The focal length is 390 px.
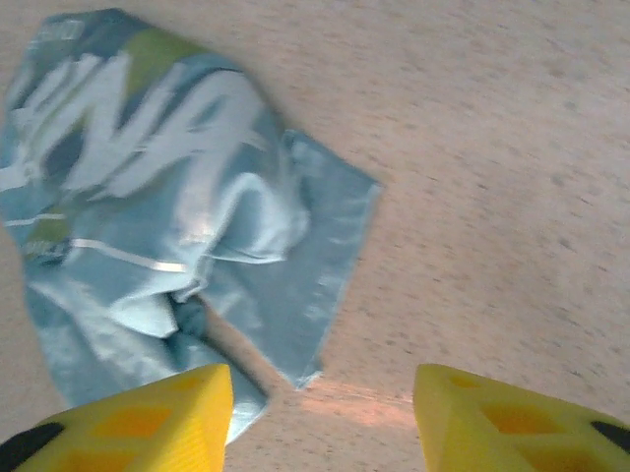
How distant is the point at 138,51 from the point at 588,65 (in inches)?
10.41

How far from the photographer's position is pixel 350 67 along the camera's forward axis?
0.757 ft

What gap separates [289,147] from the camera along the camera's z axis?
248 mm

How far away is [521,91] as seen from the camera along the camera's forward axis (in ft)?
0.64

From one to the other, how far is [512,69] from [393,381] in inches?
7.41

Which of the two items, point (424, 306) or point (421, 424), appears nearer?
point (421, 424)

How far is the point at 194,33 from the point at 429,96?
179mm

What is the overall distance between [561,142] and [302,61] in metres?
0.16

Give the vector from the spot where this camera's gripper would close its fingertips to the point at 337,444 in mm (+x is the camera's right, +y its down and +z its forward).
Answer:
(13, 105, 168)

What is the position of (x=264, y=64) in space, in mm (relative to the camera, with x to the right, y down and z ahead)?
(-35, -117, 256)

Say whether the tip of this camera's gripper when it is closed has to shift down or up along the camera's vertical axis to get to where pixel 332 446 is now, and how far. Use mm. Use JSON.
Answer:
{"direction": "down", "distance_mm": 108}

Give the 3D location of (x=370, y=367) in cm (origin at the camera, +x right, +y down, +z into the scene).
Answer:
(3.4, 8.1, 24.5)

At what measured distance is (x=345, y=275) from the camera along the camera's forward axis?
0.24m

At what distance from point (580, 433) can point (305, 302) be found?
0.672 feet

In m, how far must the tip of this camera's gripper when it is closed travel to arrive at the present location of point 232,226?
0.15

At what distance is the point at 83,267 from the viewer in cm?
21.9

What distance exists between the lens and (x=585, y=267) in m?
0.19

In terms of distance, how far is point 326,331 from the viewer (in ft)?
0.83

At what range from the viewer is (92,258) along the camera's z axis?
0.710ft

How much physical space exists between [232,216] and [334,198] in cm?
6.4

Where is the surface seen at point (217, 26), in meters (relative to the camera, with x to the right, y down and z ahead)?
(-0.070, -0.151, 0.269)

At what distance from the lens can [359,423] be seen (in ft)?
0.83

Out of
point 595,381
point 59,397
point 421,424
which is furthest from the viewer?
point 59,397

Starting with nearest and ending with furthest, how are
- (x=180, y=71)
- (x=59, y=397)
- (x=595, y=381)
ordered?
1. (x=595, y=381)
2. (x=180, y=71)
3. (x=59, y=397)

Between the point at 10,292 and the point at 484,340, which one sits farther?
the point at 10,292

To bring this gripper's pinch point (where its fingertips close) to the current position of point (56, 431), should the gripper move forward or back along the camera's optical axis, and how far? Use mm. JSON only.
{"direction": "back", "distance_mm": 32}

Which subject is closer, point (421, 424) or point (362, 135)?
point (421, 424)
